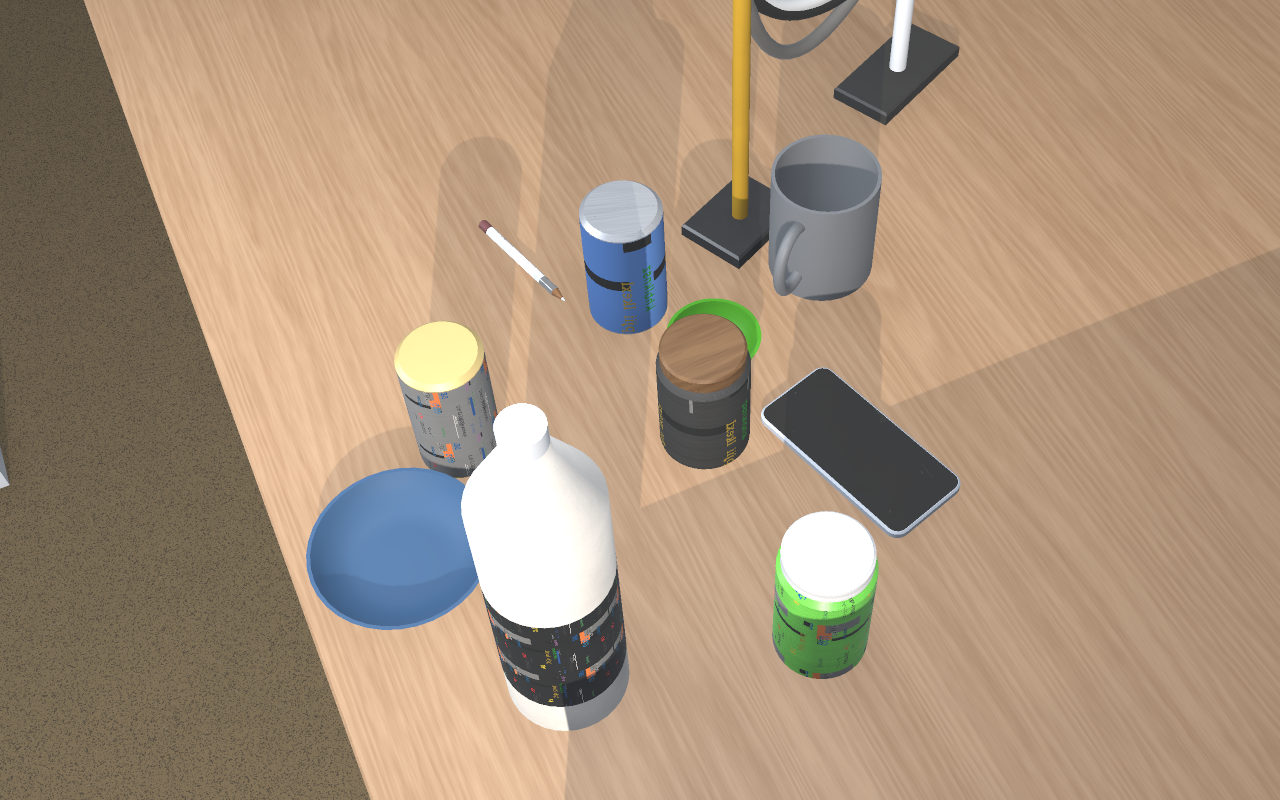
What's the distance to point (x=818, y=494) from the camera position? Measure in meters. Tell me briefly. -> Roughly 1.175 m.
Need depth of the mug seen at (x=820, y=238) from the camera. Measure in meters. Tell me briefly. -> Looks like 1.223 m.
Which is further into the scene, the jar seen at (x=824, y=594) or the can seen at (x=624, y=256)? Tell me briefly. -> That's the can.
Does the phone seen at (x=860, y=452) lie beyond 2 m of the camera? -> No.
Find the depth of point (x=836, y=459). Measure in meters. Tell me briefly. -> Estimated at 1.183 m.
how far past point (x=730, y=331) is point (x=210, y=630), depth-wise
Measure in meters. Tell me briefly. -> Looks like 0.931 m.
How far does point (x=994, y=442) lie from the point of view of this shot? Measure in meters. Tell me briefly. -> I'd estimate 1.195 m.
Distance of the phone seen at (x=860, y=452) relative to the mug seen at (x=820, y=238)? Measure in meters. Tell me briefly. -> Roughly 0.176 m in a straight line.
